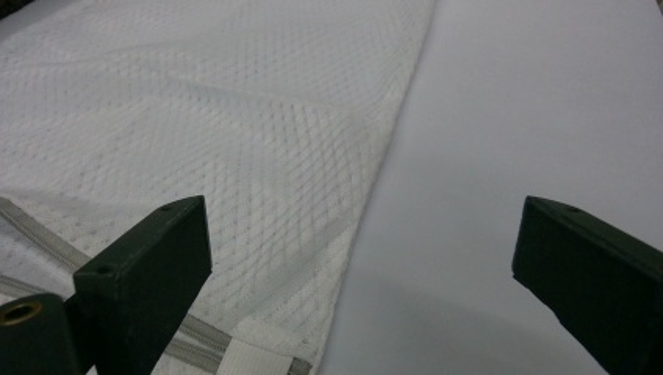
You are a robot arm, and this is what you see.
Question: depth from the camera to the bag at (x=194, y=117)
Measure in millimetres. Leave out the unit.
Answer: 194

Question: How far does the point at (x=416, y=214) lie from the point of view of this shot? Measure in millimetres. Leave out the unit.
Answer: 157

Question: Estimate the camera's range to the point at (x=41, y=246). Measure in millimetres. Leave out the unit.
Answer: 148

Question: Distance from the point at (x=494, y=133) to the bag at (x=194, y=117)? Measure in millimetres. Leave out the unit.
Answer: 168

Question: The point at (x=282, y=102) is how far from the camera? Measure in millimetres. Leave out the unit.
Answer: 198

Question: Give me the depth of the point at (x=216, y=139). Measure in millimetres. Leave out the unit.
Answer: 184

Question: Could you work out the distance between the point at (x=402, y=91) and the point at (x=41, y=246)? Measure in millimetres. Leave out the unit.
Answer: 198

